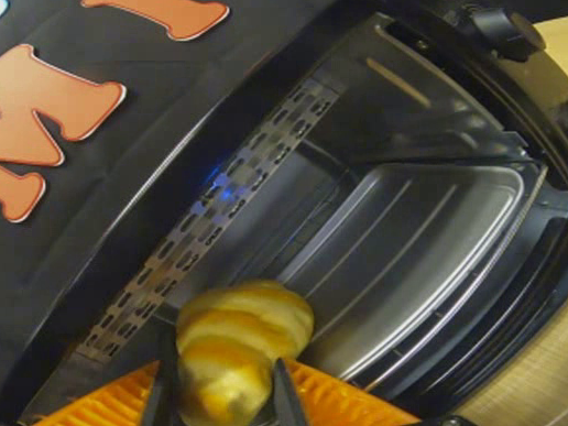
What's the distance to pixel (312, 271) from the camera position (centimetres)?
approximately 23.2 centimetres

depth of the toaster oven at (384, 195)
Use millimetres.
approximately 225 millimetres

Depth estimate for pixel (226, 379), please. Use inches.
approximately 4.9 inches

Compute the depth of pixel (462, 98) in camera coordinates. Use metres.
approximately 0.139 metres

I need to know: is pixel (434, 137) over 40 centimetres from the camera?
no

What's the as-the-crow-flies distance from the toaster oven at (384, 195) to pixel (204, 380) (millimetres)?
approximately 164 millimetres

